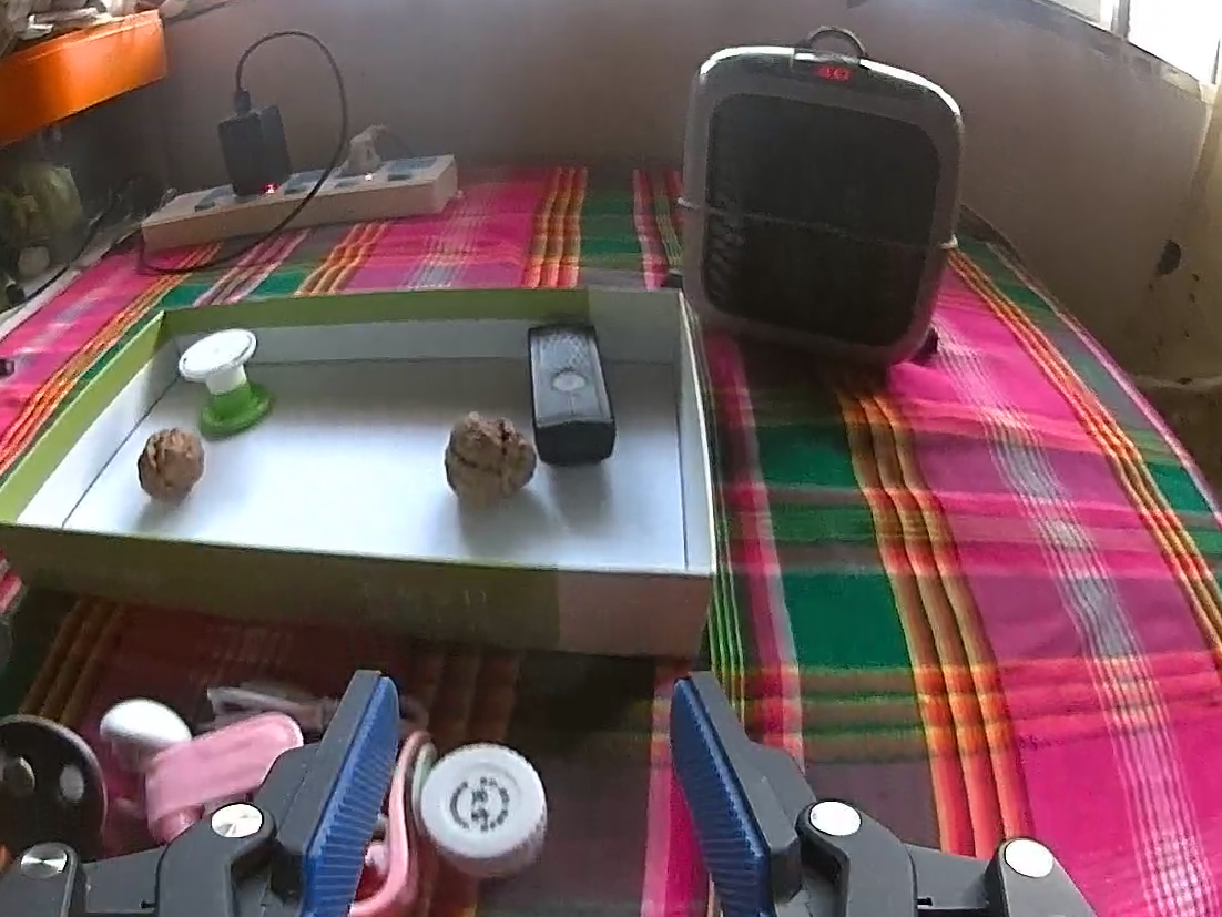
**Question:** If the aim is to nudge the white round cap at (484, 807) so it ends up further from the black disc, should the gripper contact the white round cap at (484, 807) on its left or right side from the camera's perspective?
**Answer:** Left

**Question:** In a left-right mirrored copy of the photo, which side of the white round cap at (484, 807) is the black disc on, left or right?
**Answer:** Right

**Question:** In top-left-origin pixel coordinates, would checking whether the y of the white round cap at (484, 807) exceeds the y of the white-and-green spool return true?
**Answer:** Yes

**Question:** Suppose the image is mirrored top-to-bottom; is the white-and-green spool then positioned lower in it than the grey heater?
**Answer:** No

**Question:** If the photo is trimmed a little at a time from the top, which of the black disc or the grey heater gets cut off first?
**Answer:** The grey heater

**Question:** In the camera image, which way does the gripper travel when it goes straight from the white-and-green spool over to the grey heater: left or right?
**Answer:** Right

